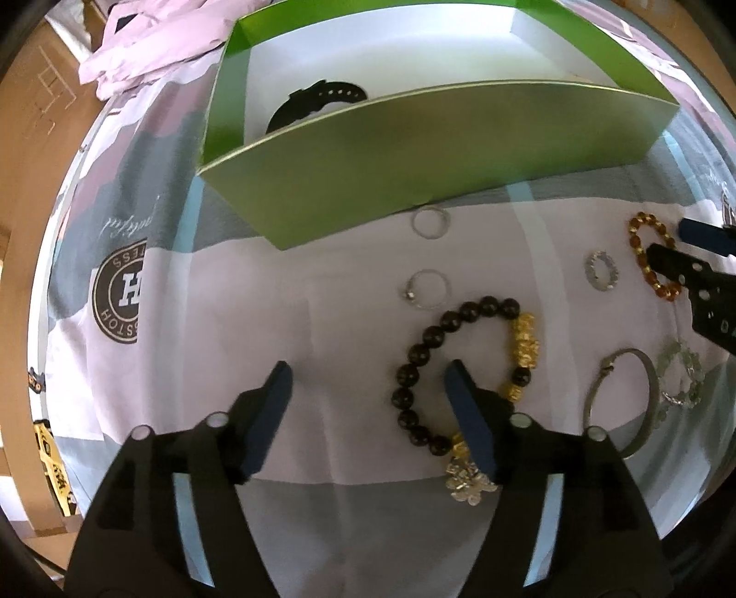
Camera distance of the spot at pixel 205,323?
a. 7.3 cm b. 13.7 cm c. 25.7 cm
b.
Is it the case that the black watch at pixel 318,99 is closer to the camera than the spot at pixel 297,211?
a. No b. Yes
a.
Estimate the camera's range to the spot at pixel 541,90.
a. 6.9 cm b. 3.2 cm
a.
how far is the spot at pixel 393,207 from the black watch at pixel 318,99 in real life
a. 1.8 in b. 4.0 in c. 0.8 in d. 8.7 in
b.
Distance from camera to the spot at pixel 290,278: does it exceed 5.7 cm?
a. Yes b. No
a.
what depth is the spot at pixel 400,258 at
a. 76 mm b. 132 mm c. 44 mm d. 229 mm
b.
